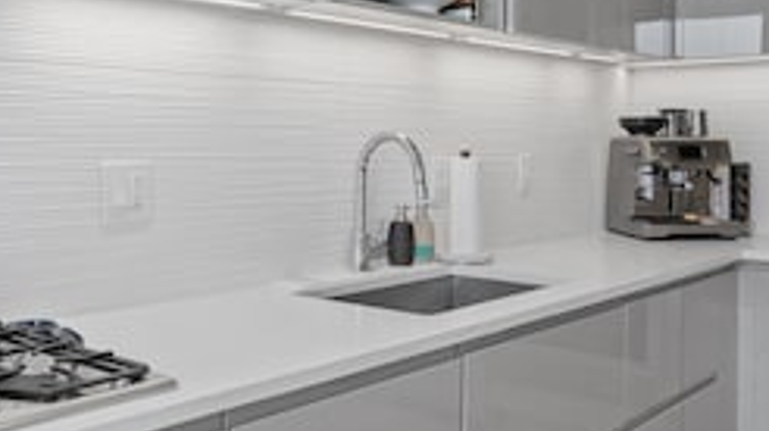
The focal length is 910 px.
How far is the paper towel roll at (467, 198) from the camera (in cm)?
256.2
